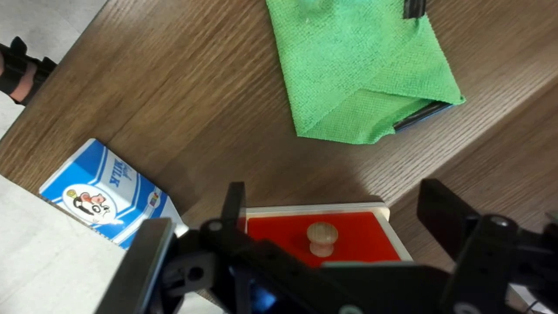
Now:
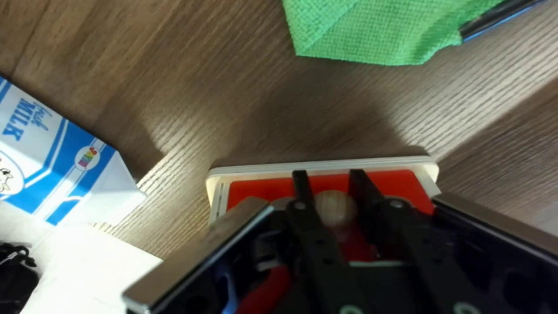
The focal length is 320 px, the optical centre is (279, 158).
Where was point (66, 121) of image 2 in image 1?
[139, 174]
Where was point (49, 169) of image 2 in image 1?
[134, 206]
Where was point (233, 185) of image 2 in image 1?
[250, 220]
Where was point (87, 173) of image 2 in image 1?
[154, 210]
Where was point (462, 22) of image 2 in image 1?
[394, 121]
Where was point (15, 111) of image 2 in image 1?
[114, 168]
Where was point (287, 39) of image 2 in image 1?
[292, 127]
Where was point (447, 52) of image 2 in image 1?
[388, 137]
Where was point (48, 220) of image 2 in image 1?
[121, 244]
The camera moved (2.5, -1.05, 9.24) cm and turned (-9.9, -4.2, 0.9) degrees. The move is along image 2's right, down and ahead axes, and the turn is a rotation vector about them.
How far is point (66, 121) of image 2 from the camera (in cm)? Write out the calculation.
In image 1: (139, 174)
Lens distortion: small
Without the rotation = (139, 174) rotated by (9.9, 4.2, -0.9) degrees = (165, 121)
Parallax in x = 165 - 66 = 99 px
Pixels from centre = 165 - 279 = -114 px
Depth = (focal length * move right - pixels from centre * move ahead) / parallax = (320 * 2.5 - (-114) * 9.24) / 99 = (800 - (-1053.36)) / 99 = 1853.36 / 99 = 18.7 cm
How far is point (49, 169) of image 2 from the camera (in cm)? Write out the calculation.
In image 1: (134, 206)
Lens distortion: small
Without the rotation = (134, 206) rotated by (9.9, 4.2, -0.9) degrees = (163, 152)
Parallax in x = 163 - 49 = 114 px
Pixels from centre = 163 - 279 = -116 px
Depth = (focal length * move right - pixels from centre * move ahead) / parallax = (320 * 2.5 - (-116) * 9.24) / 114 = (800 - (-1071.84)) / 114 = 1871.84 / 114 = 16.4 cm
